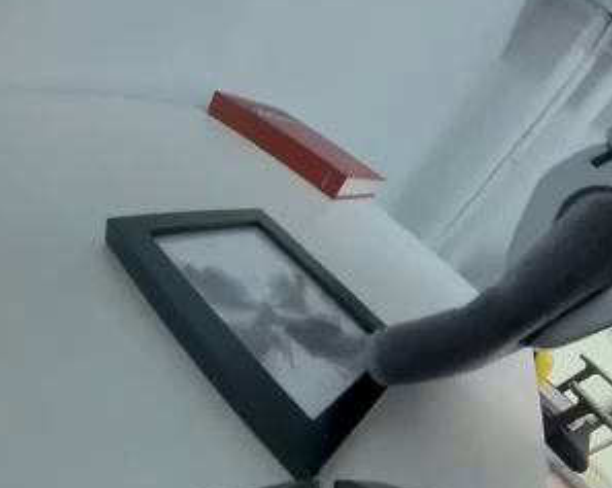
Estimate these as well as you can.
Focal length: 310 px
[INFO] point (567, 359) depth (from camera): 149.9 centimetres
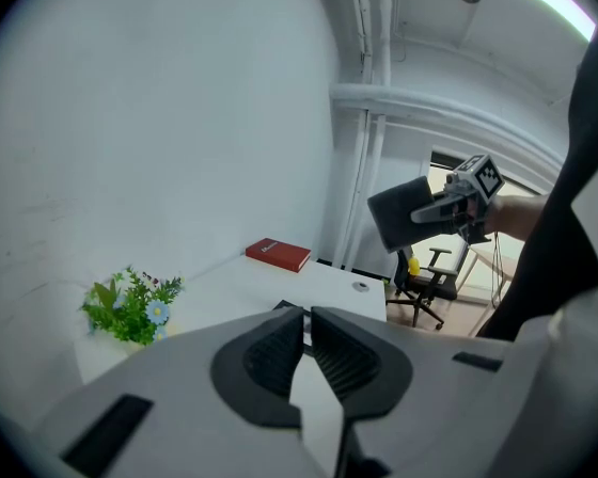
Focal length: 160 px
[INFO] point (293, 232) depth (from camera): 119.1 centimetres
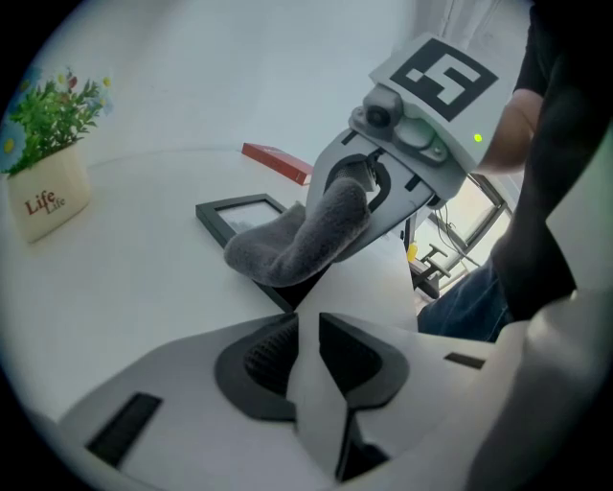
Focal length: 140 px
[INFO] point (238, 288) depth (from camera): 10.9 centimetres
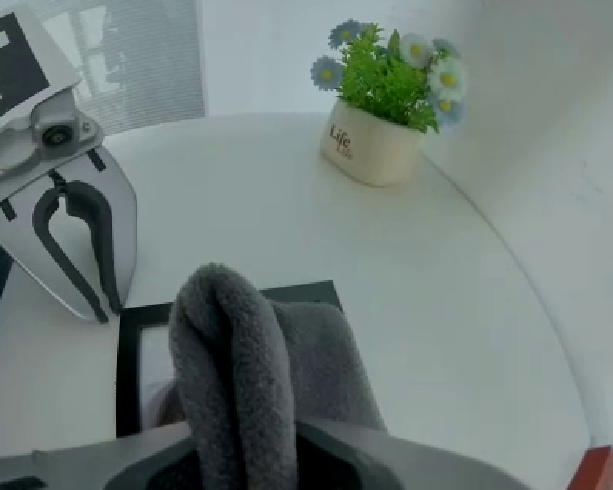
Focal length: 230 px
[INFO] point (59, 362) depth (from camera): 9.5 centimetres
